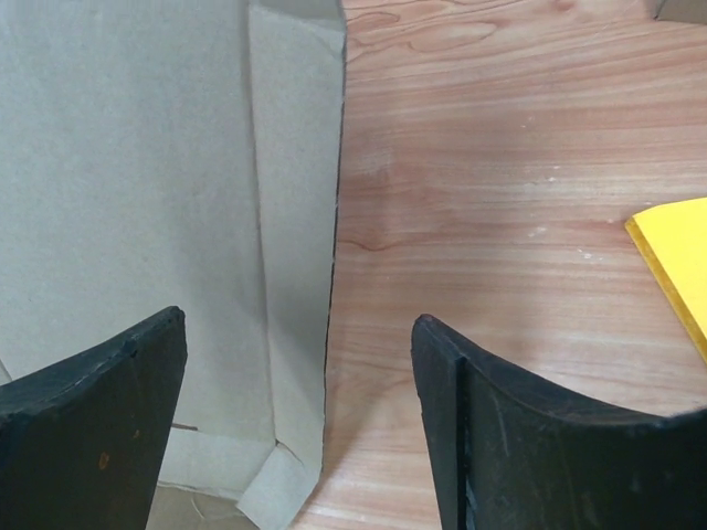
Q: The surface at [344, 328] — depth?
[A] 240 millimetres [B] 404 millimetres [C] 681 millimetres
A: [A] 240 millimetres
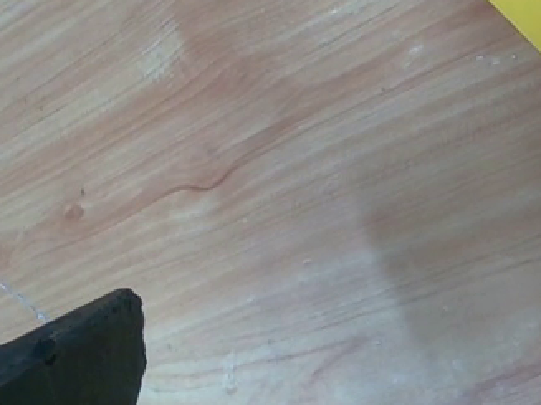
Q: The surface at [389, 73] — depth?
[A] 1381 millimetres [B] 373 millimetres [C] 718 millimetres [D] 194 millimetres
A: [D] 194 millimetres
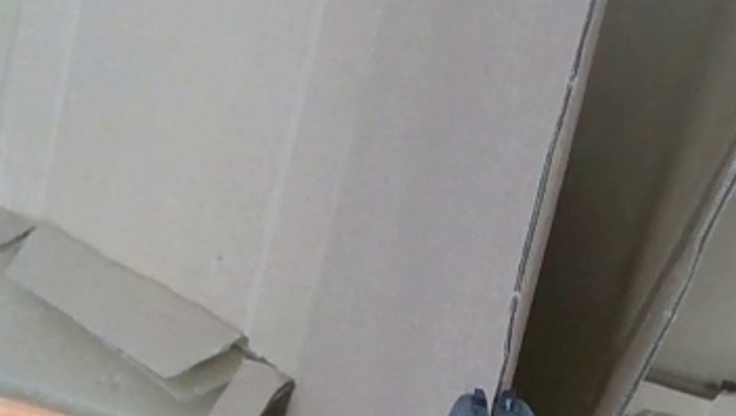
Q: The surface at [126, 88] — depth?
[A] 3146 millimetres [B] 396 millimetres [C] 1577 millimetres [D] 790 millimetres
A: [B] 396 millimetres
